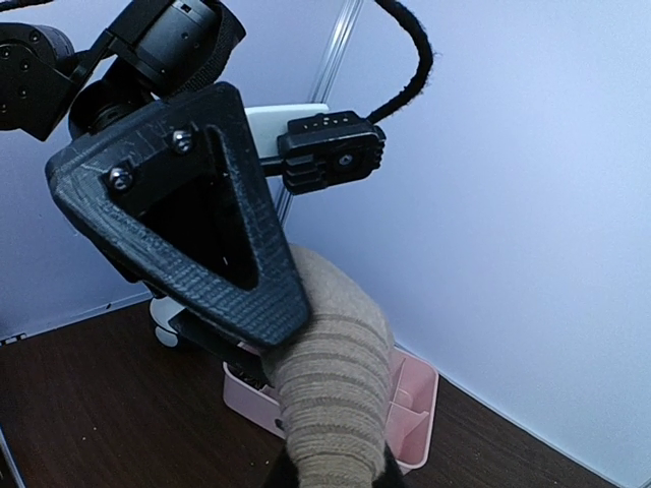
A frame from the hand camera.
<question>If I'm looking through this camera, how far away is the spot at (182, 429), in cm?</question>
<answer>39.1 centimeters</answer>
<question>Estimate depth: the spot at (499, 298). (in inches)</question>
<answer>24.5 inches</answer>
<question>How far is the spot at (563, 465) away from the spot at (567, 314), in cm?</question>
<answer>34.2 centimeters</answer>
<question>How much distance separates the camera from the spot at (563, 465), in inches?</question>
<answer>20.2 inches</answer>
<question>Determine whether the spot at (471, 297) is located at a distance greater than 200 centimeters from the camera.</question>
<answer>no</answer>
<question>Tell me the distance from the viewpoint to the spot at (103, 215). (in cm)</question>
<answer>7.4 centimeters</answer>
